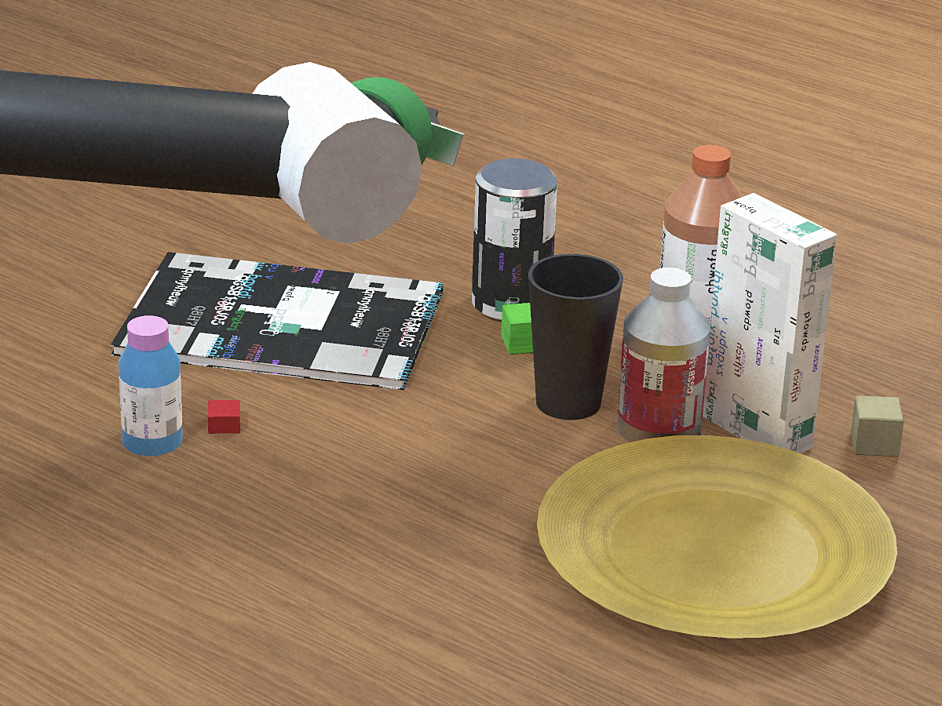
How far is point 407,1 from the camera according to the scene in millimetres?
2661

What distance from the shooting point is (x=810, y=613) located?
170.7 centimetres

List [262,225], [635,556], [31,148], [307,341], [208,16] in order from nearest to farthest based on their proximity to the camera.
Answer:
[31,148]
[635,556]
[307,341]
[262,225]
[208,16]

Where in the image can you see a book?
(289, 319)

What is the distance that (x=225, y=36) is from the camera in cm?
256.5

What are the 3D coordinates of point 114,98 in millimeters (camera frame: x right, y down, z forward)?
(-208, -149, 1469)

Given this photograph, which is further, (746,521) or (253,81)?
(253,81)

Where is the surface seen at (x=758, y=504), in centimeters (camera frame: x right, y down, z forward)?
(21.0, 11.0, 184.0)

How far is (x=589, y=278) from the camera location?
6.363ft

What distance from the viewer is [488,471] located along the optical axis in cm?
187.4

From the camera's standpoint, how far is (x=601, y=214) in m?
2.24

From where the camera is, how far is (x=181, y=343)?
2.01 metres

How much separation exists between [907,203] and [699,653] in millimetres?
723

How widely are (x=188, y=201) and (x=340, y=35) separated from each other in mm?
402

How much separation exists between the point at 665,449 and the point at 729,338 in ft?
0.32

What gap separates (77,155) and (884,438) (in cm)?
71.6

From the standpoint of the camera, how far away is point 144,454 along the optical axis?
6.164 ft

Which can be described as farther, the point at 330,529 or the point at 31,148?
the point at 330,529
